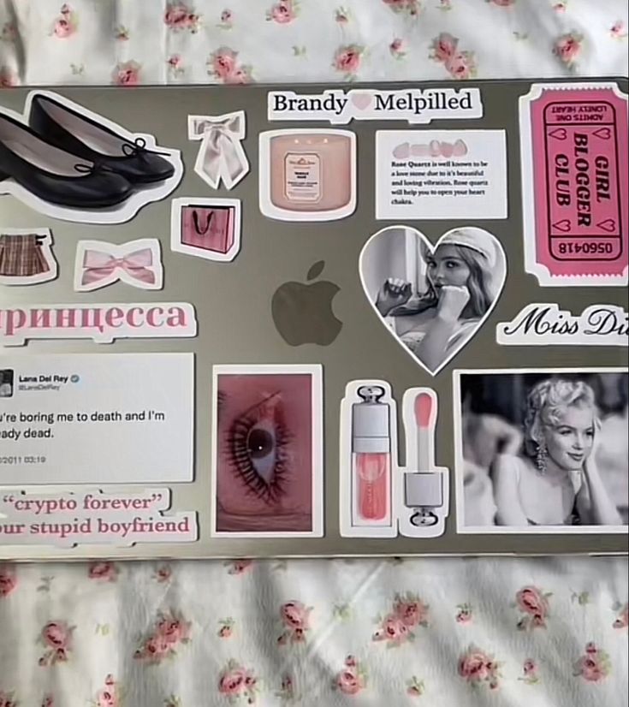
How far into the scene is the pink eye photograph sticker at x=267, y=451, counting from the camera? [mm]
689 millimetres
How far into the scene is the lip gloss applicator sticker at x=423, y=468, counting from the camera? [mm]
687 millimetres
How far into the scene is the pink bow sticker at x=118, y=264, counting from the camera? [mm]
706 millimetres
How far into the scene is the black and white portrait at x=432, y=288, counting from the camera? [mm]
702 millimetres
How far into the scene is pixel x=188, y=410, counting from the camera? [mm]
693 millimetres
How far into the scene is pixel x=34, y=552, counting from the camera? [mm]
685 millimetres
